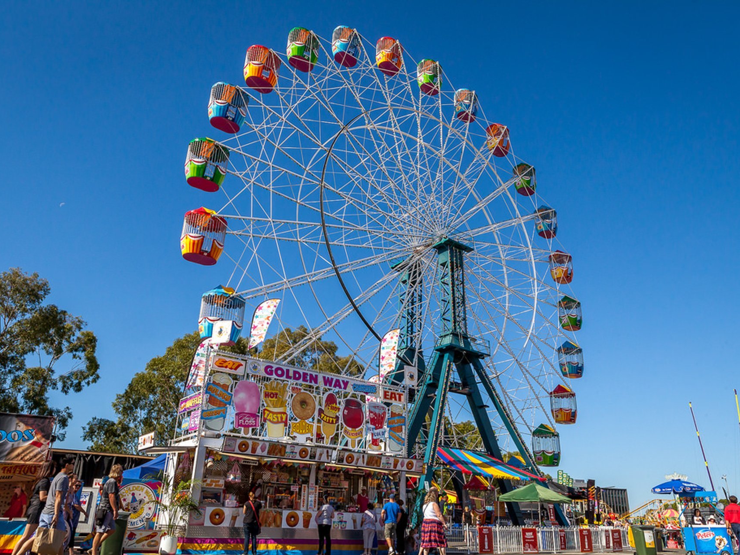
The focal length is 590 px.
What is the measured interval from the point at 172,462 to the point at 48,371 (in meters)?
17.2

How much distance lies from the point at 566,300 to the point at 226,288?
16.4m

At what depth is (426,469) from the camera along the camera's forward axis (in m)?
20.9

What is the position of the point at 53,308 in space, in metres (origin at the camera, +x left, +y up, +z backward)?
(14.50, -1.43, -27.25)

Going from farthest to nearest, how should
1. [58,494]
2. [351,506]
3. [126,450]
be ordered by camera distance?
[126,450] → [351,506] → [58,494]

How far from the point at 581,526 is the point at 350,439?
883 cm

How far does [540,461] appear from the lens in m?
25.4

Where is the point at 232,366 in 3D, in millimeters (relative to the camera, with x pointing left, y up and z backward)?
(3404, -2207, -14750)

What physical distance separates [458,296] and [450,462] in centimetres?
672

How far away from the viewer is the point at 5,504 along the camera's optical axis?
14415 millimetres

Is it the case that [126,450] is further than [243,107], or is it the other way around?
[126,450]

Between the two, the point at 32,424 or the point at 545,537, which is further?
the point at 545,537

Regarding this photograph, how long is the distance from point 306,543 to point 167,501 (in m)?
3.36

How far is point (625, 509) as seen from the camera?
59.4 meters

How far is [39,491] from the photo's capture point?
7.20m

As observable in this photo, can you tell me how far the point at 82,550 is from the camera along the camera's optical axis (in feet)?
38.5

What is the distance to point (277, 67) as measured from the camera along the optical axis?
70.0 ft

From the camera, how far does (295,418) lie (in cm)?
1552

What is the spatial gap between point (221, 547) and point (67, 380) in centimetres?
1912

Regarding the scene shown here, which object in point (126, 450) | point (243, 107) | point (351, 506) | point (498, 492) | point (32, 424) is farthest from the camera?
point (126, 450)

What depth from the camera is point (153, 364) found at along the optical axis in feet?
106

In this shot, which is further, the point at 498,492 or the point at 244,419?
the point at 498,492

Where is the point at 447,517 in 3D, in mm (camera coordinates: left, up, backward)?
(-2553, -7858, -19442)
